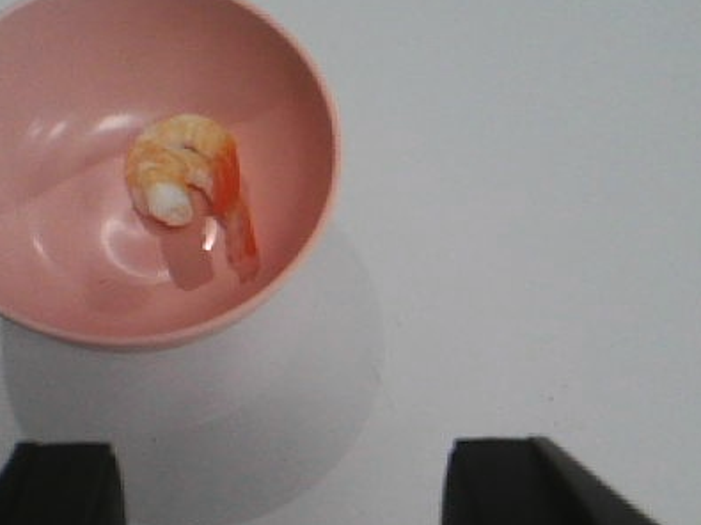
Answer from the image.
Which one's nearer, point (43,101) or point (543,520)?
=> point (543,520)
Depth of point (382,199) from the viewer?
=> 13.6in
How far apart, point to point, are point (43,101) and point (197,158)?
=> 2.3in
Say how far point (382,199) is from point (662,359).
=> 4.6in
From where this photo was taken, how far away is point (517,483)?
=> 3.9in
